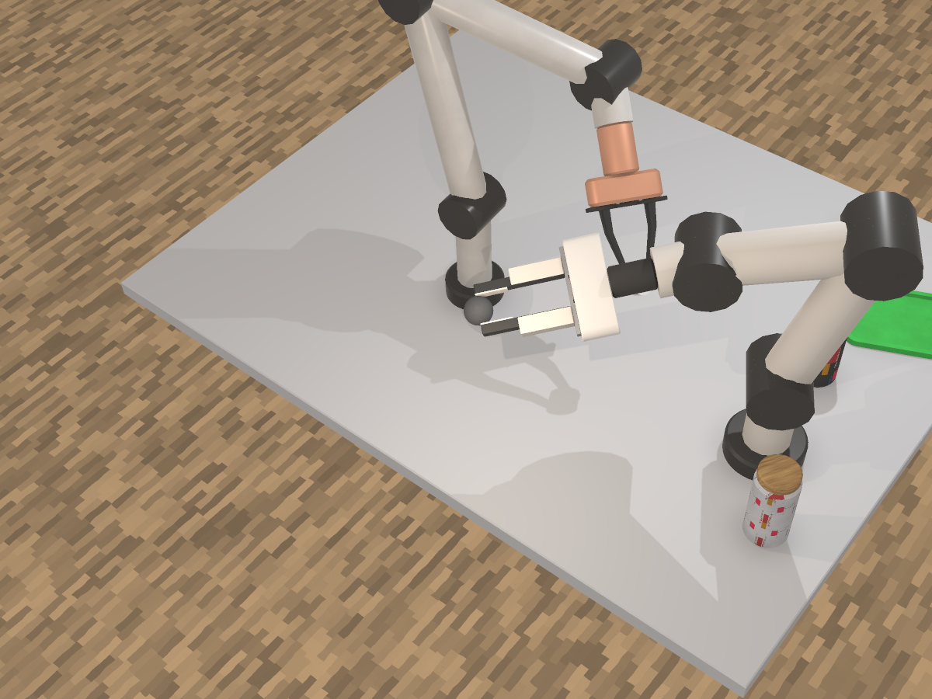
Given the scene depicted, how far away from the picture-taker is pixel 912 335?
6.522ft

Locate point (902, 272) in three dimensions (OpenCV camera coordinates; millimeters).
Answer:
(508, -90, 1492)

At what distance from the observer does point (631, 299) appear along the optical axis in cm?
206.0

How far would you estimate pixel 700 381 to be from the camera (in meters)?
1.942

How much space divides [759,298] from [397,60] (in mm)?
1989

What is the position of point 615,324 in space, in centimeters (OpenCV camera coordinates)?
(19.5, -3.3, 167.0)

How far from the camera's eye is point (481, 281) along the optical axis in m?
2.030

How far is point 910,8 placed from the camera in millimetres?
3862

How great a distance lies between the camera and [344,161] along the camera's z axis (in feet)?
7.575

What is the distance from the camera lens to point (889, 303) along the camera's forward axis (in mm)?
2034

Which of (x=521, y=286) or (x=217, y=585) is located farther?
(x=217, y=585)

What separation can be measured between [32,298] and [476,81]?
1351 millimetres

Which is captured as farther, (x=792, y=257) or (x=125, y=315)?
(x=125, y=315)

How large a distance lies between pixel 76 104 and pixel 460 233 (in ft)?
6.955

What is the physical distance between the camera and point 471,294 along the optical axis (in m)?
2.029

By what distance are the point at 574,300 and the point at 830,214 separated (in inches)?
27.73

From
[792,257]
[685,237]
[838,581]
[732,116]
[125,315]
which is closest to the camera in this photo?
[792,257]

